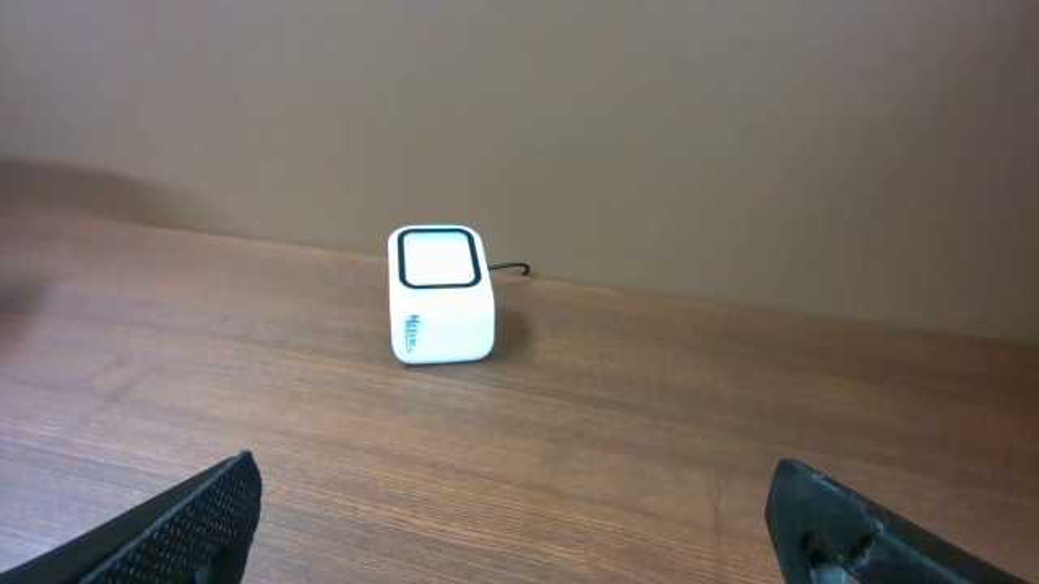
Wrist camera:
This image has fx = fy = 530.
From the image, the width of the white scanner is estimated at eighty-seven millimetres.
